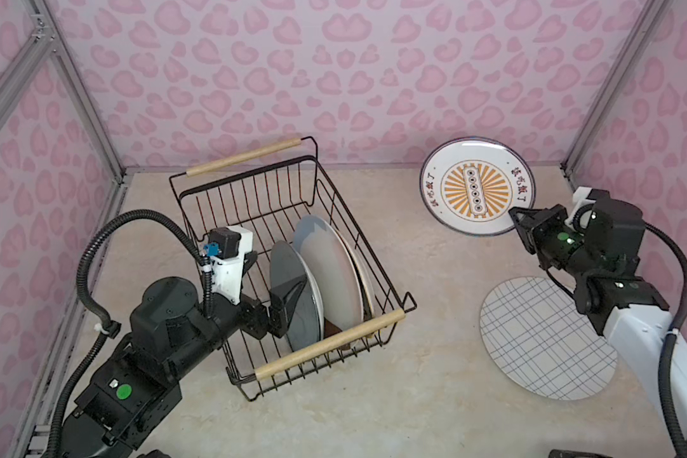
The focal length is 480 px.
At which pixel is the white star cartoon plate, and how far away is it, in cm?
(366, 296), 78.4 cm
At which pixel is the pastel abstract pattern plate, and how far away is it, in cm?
(333, 261), 81.4 cm
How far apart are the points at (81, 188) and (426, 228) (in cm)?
81.8
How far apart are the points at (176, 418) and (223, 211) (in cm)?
42.4
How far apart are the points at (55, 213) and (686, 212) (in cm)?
125.7
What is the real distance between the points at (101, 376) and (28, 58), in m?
0.65
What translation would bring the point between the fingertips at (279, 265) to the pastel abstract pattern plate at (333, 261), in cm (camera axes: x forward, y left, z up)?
13.4, -8.0, -0.9
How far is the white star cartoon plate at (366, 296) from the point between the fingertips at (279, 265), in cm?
18.2
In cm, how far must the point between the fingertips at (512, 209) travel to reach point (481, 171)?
9.0
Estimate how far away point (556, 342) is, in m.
0.92
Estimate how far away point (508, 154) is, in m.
0.86
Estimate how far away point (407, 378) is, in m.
0.89
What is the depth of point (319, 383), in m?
0.88
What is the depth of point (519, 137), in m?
1.21
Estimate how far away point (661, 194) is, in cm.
96.2
